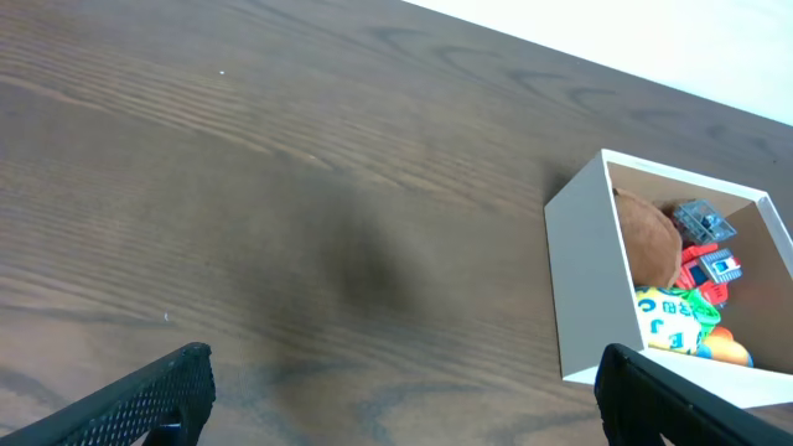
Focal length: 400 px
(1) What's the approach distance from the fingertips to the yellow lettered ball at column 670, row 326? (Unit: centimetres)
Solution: 17.0 centimetres.
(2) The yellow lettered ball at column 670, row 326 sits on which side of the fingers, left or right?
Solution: Right.
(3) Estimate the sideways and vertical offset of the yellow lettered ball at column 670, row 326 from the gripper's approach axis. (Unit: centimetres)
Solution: 20.9 centimetres to the right; 13.3 centimetres down.
